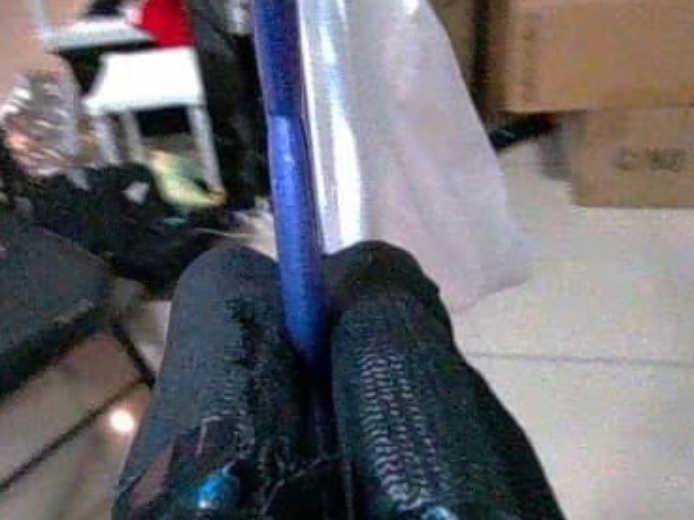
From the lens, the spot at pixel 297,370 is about 7.2 cm away.
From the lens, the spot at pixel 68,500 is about 106.8 cm away.
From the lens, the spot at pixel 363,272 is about 8.5 cm away.
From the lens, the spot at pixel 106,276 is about 88.4 cm away.
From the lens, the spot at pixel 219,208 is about 139.0 cm away.
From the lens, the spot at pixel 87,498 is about 106.9 cm away.
